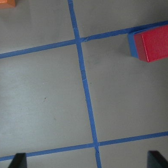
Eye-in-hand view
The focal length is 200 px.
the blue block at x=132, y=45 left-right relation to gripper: Right
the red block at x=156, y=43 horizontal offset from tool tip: Right 12.5 centimetres
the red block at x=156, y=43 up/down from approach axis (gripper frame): Up 10.6 centimetres
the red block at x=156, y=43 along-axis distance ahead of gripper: 17.3 centimetres
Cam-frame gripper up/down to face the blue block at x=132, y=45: Up
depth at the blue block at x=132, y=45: 39.0 centimetres
